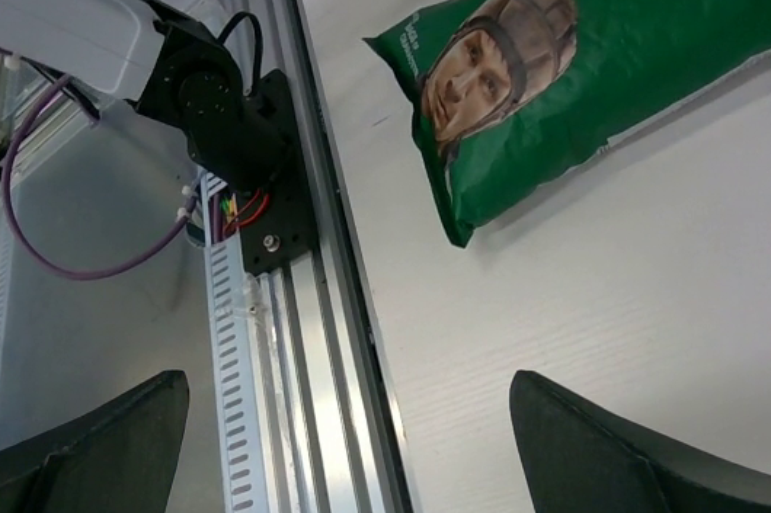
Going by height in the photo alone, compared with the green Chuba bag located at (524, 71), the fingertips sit lower.
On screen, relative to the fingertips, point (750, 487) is lower.
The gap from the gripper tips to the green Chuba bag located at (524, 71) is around 233 mm.
